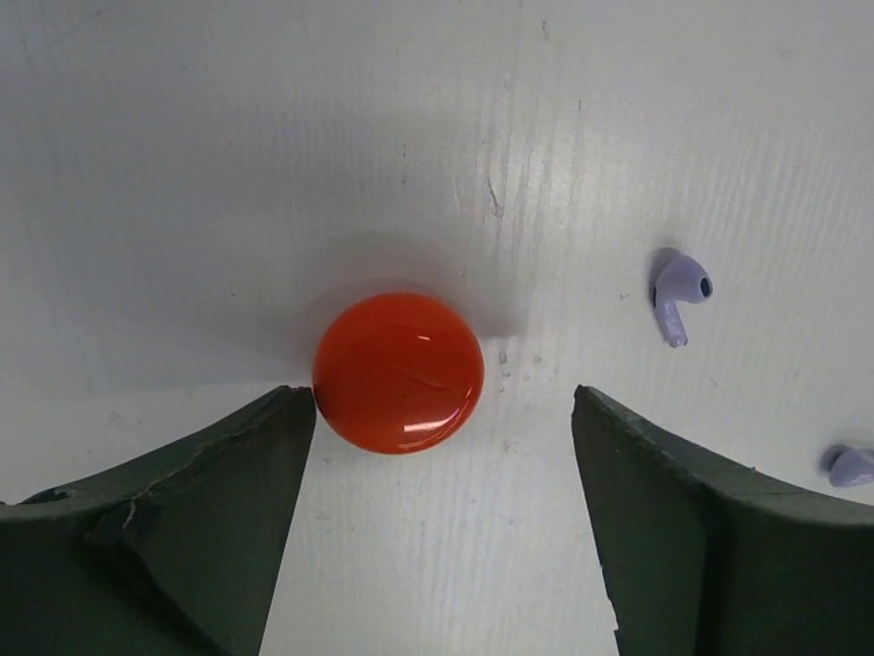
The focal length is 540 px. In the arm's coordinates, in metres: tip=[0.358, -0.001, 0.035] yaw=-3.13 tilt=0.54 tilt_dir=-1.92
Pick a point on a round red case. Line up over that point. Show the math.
Round red case: pixel (399, 372)
Where the gripper would land: (437, 398)
Offset right in the image ≈ -0.011 m
Offset up in the image ≈ 0.008 m
Image right, in the arm's axes = (cos(yaw), sin(yaw)) = (cos(-3.13), sin(-3.13)) = (-1.000, -0.012)
Image up, in the arm's axes = (-sin(yaw), cos(yaw)) = (0.012, -1.000)
Move = offset right · image right + offset up · image up = -0.011 · (-1.000, -0.012) + 0.008 · (0.012, -1.000) = (0.011, -0.008) m
Goal = tip + move = (0.358, -0.001) + (0.011, -0.008) = (0.369, -0.009) m
Length of the move = √(0.011² + (-0.008)²) = 0.014 m
Lined up before moving (within 0.02 m)? 0.014 < 0.02, so yes
